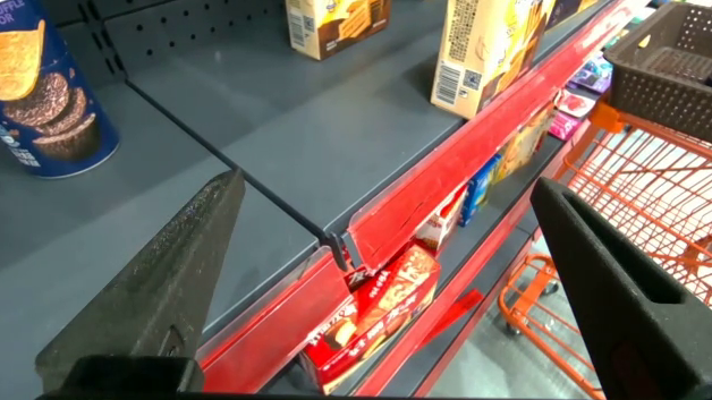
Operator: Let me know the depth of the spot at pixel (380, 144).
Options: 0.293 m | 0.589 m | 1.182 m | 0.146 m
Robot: 0.293 m
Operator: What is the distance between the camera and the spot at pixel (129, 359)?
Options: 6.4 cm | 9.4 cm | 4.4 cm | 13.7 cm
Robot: 6.4 cm
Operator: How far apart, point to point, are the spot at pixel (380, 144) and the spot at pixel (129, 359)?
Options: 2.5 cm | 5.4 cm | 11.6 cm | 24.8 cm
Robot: 24.8 cm
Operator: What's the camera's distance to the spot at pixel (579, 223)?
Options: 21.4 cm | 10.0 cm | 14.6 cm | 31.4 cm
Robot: 10.0 cm
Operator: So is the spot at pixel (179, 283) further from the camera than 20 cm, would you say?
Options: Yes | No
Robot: No
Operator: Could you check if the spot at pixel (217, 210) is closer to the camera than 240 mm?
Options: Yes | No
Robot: Yes
